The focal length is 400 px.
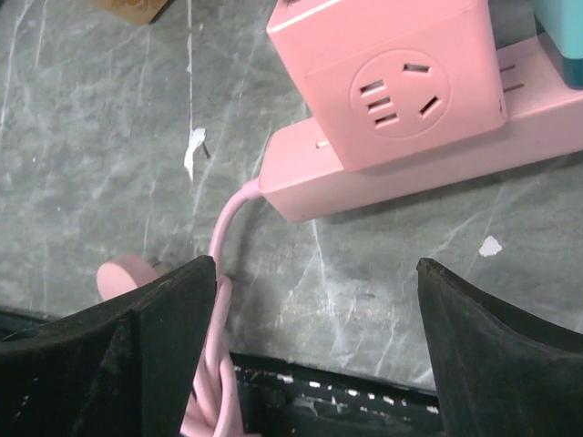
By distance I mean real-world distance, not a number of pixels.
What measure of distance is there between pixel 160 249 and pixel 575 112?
236mm

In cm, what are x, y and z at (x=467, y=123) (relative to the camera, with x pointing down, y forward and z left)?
(-3.1, 12.1, -5.7)

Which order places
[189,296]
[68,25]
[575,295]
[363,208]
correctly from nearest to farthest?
[189,296], [575,295], [363,208], [68,25]

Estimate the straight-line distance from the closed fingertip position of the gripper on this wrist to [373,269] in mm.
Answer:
62

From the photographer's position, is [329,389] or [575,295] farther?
[329,389]

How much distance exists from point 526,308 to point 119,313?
0.165 metres

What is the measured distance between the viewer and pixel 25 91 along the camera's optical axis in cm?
31.5

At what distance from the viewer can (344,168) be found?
0.480 ft

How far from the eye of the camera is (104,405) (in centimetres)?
8.1

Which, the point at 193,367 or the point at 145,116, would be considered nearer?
the point at 193,367

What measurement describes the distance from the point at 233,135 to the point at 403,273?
124 millimetres

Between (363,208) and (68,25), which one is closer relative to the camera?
(363,208)

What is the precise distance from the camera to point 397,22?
0.103 m

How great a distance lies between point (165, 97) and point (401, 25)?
0.617ft

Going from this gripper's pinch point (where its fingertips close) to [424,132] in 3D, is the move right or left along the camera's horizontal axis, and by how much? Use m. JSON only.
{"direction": "right", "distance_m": 0.035}

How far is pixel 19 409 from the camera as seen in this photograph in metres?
0.062

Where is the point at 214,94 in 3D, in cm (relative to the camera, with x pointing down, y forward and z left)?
(-7.3, 23.8, 4.5)

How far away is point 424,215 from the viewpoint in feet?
0.615

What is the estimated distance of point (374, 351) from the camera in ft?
0.668

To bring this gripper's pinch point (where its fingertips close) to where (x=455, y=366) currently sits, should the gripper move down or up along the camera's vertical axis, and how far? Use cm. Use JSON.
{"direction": "down", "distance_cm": 2.2}

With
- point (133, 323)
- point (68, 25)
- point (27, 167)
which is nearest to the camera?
point (133, 323)

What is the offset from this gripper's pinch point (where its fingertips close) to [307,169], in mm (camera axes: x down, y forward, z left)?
(-38, 15, 2)

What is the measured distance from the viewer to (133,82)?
0.266 meters

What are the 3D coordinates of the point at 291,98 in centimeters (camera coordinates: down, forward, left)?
(-6.5, 21.5, 0.0)

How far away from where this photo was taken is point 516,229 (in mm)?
169

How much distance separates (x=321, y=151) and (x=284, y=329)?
0.112m

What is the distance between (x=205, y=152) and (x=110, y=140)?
0.263 ft
